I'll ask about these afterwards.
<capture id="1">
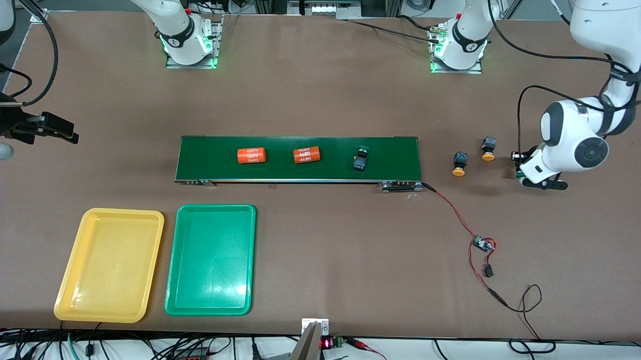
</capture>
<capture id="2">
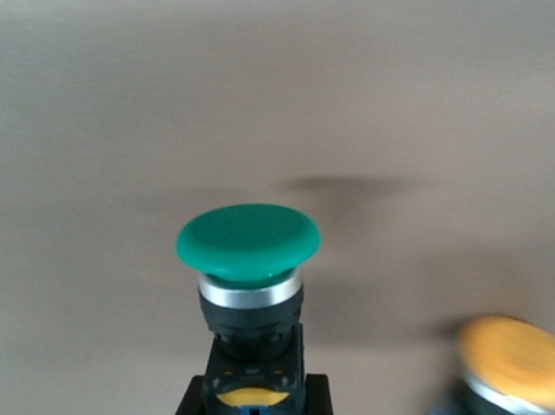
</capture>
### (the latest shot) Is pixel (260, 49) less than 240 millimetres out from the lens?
Yes

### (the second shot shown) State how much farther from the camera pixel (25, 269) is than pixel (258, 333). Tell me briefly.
Roughly 72 millimetres farther from the camera.

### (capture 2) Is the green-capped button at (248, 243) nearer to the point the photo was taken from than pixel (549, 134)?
Yes

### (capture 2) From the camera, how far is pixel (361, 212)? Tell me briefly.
I'd estimate 171 millimetres.

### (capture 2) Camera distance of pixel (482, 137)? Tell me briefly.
It's roughly 155 millimetres from the lens.

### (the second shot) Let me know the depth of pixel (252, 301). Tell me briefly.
The depth is 121 millimetres.

